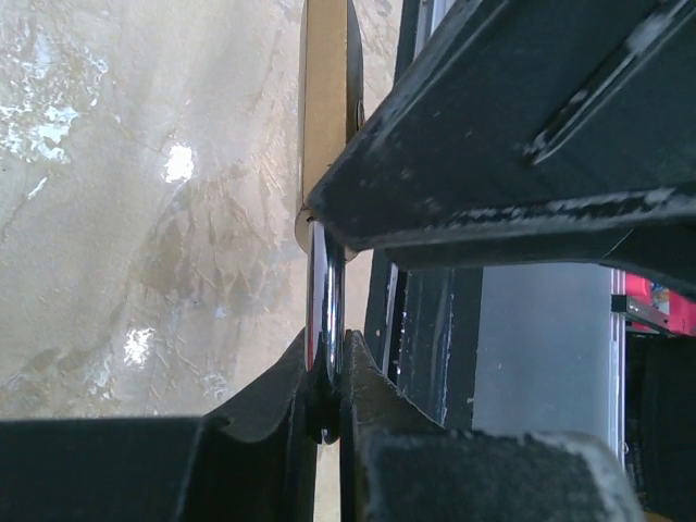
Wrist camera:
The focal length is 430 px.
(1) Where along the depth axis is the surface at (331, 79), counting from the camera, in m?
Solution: About 0.085 m.
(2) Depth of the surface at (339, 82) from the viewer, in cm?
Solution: Somewhere near 8.5 cm.
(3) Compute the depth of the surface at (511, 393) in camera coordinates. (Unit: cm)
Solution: Estimated at 46.8 cm.
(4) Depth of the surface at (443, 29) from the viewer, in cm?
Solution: 6.5 cm.
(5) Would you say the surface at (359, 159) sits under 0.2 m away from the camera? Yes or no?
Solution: yes
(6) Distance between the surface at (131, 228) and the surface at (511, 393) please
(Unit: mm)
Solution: Looks like 414 mm.
